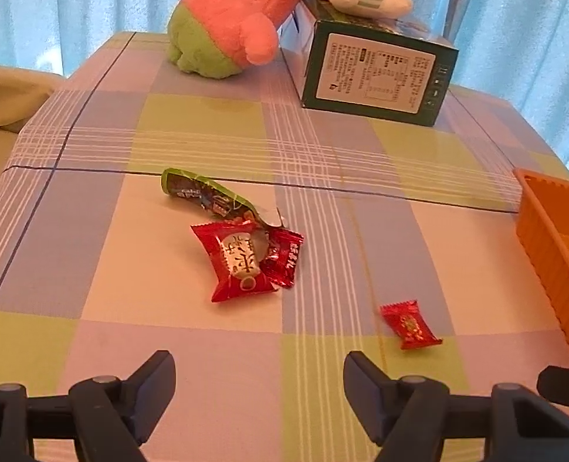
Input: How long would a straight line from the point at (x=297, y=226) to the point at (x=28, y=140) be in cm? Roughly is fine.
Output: Going straight from the point at (x=297, y=226) to the point at (x=28, y=140) covers 31 centimetres.
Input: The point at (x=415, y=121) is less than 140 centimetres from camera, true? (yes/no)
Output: Yes
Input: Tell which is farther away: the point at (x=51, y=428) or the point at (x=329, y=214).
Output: Of the point at (x=51, y=428) and the point at (x=329, y=214), the one farther from the camera is the point at (x=329, y=214).
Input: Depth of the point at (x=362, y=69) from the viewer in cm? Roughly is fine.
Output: The range from the camera to the point at (x=362, y=69) is 55 centimetres.
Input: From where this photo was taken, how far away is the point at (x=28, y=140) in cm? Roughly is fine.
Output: The camera sees the point at (x=28, y=140) at a depth of 43 centimetres.
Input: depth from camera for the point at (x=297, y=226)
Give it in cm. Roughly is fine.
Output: Along the camera's viewing axis, the point at (x=297, y=226) is 40 centimetres out.
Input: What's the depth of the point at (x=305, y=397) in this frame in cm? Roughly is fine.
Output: In this image, the depth of the point at (x=305, y=397) is roughly 28 centimetres.
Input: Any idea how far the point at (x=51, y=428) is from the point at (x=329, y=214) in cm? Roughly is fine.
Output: Taking depth into account, the point at (x=51, y=428) and the point at (x=329, y=214) are 36 centimetres apart.
